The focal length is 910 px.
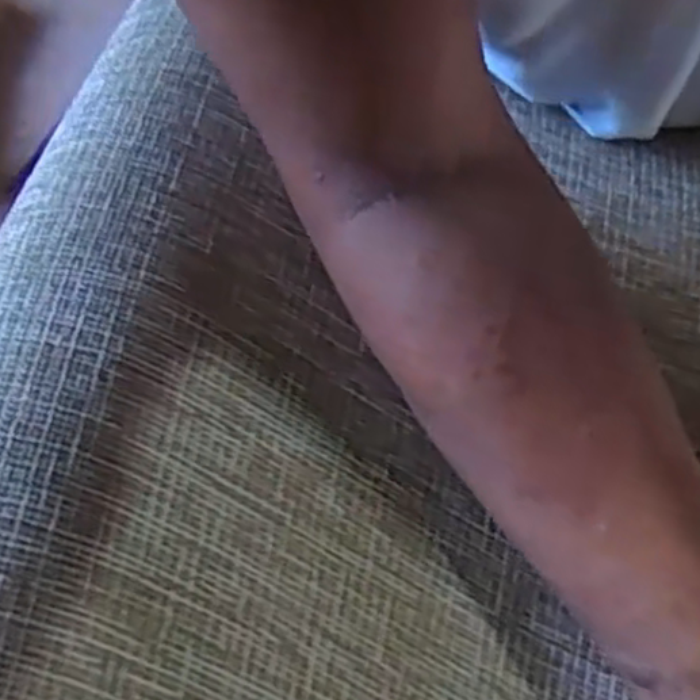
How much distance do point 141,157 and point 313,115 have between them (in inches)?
3.47

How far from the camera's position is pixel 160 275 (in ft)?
1.072

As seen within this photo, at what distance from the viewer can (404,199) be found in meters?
0.305

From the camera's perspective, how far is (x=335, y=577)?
335 mm

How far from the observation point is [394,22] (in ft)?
0.937

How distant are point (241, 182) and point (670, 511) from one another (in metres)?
0.196

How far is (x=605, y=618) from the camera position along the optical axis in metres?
0.320

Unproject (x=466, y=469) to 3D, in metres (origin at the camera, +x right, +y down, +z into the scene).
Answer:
(0.041, 0.042, 0.331)

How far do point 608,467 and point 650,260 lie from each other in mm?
151

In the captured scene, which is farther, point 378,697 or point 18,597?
point 378,697

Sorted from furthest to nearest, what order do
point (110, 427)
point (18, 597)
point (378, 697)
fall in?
1. point (378, 697)
2. point (110, 427)
3. point (18, 597)

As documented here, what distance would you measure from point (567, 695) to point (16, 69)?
0.520 meters

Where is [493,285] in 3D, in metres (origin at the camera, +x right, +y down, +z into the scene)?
(0.047, -0.022, 0.307)

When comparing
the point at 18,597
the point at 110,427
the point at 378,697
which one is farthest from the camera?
the point at 378,697

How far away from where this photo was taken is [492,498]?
33.0 centimetres

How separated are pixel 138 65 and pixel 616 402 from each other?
23.0 cm

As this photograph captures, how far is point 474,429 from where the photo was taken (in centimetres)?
31.7

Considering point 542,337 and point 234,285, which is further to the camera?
point 234,285

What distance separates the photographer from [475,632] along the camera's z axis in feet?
1.165

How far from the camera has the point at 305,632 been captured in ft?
1.067

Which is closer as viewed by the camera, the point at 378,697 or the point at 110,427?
the point at 110,427

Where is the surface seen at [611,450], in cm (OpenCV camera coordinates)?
(8.5, 3.2, 30.7)

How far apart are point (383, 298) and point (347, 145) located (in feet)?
0.180
